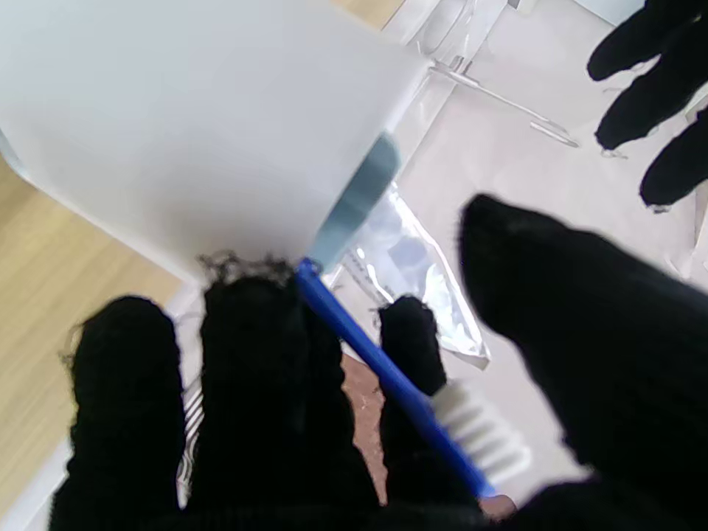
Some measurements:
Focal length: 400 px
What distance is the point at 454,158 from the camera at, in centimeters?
64
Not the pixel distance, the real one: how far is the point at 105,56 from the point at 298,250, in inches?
3
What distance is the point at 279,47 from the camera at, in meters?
0.10
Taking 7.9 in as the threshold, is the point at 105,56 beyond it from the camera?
no
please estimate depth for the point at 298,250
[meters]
0.10
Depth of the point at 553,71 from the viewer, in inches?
30
